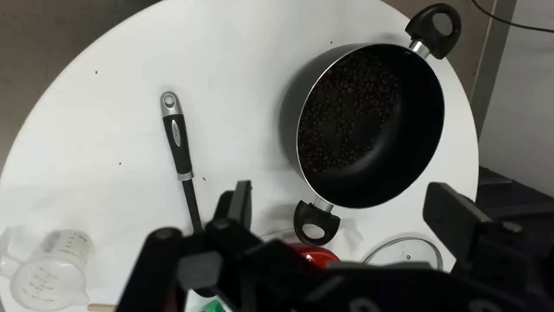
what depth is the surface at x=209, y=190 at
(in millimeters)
Seen from the camera, the surface at x=209, y=190 lies at a depth of 507 millimetres.

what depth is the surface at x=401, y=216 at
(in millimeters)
Seen from the camera, the surface at x=401, y=216 lies at a depth of 645 millimetres.

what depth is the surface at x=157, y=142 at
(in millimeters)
Seen from the camera, the surface at x=157, y=142 lies at a depth of 464 millimetres.

